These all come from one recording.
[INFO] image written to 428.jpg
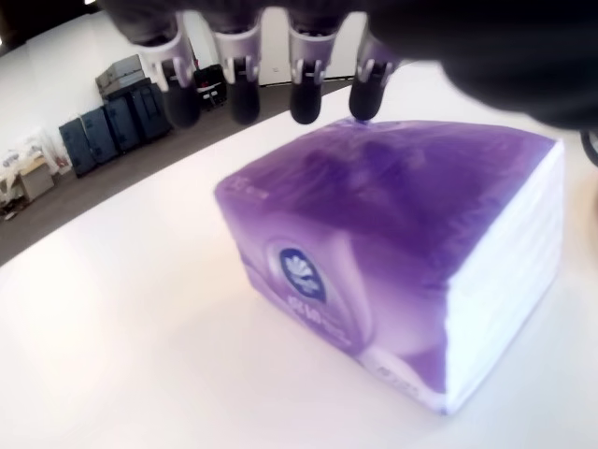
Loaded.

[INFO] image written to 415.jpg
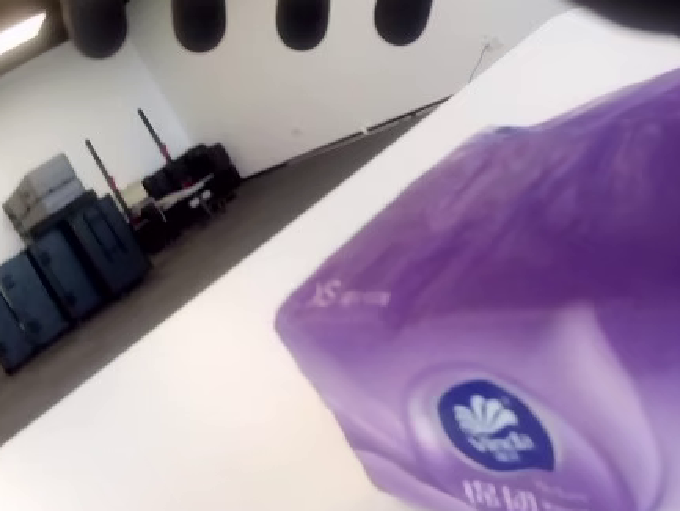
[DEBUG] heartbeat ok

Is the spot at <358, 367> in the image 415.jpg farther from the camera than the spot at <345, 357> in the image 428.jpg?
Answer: nope
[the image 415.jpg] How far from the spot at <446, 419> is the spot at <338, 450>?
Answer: 110 millimetres
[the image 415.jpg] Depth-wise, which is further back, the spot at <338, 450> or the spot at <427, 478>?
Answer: the spot at <338, 450>
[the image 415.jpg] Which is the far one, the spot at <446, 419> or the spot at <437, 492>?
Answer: the spot at <437, 492>
